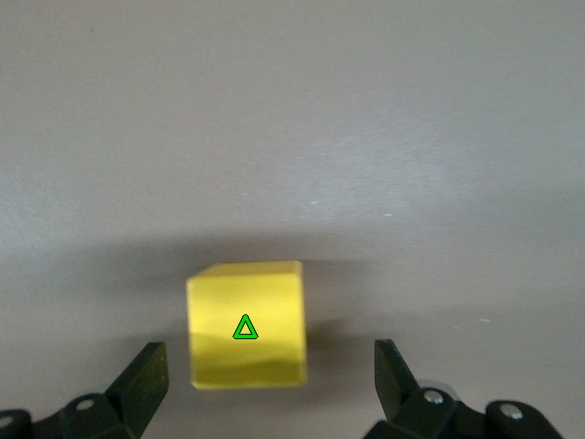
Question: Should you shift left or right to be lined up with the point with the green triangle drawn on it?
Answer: left

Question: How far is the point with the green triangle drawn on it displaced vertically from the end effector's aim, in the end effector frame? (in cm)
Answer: up: 1.5 cm

